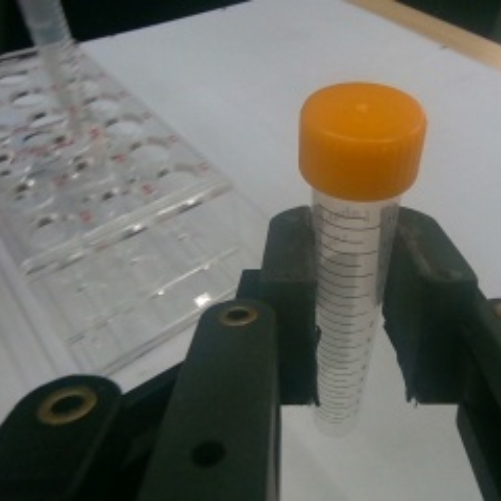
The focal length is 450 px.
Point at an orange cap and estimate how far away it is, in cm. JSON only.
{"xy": [362, 124], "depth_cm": 6.4}
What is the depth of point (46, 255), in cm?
14.5
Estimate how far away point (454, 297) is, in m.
0.077
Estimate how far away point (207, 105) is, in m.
0.344
